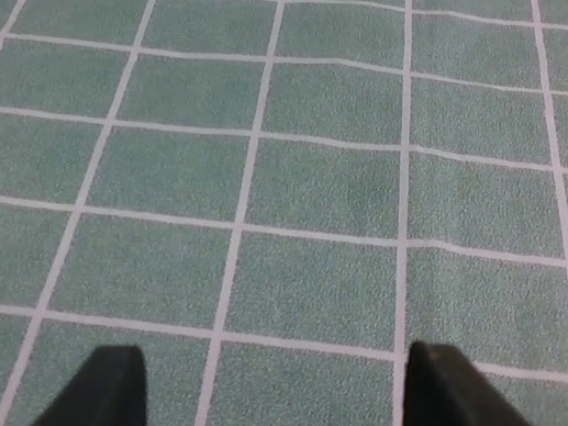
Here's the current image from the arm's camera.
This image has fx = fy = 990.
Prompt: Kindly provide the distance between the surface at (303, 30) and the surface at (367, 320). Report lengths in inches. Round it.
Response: 5 in.

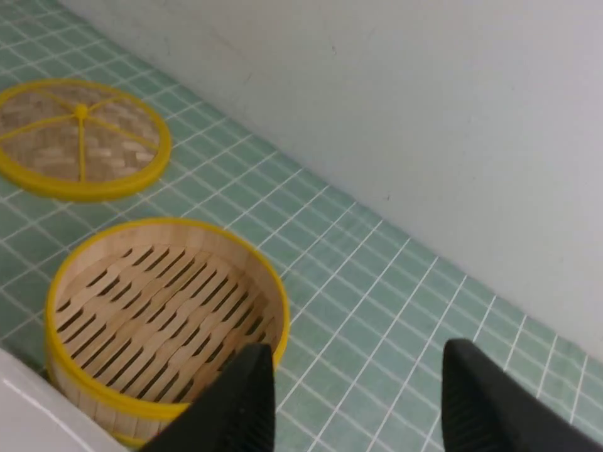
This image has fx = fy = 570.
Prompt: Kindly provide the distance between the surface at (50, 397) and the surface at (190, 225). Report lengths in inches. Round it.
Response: 9 in.

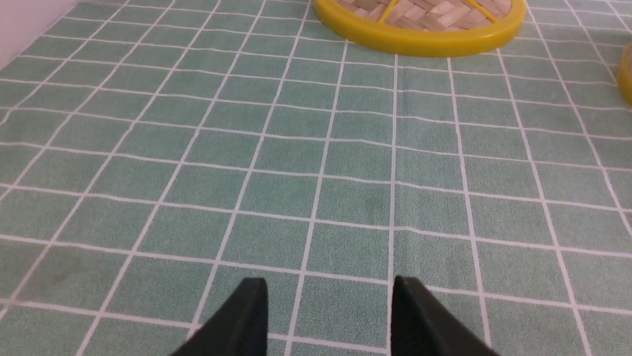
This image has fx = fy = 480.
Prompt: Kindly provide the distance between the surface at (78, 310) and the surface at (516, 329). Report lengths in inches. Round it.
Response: 8 in.

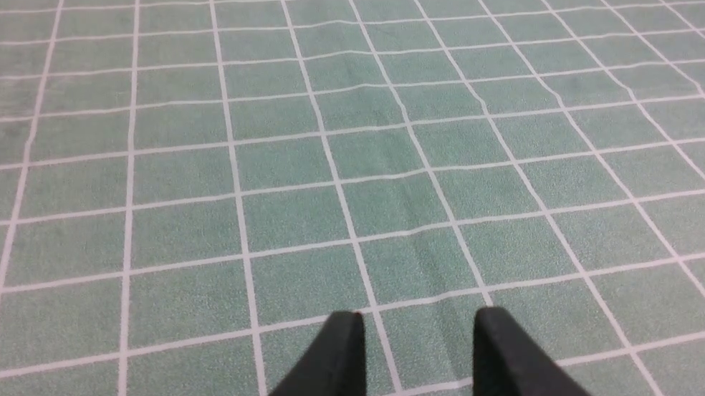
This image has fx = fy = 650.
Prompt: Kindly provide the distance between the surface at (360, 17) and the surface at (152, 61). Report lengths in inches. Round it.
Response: 6 in.

